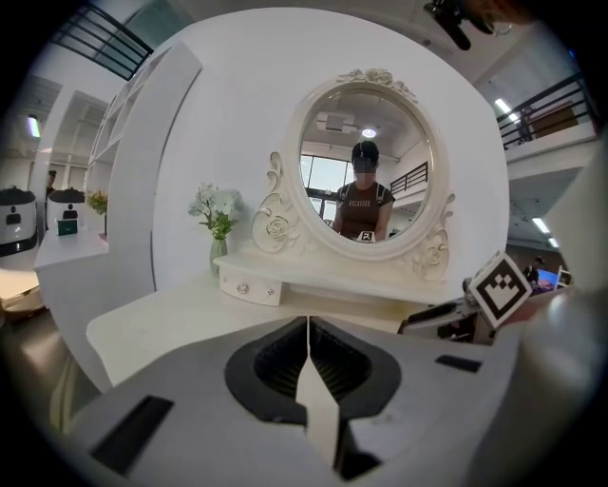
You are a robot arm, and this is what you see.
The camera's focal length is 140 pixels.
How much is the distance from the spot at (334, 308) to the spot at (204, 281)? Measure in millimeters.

381 mm

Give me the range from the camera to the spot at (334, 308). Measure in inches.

14.4 in

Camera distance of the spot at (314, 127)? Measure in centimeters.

39.2 cm

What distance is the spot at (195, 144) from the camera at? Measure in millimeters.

437 mm

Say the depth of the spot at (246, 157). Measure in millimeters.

403 mm

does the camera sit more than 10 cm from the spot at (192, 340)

yes

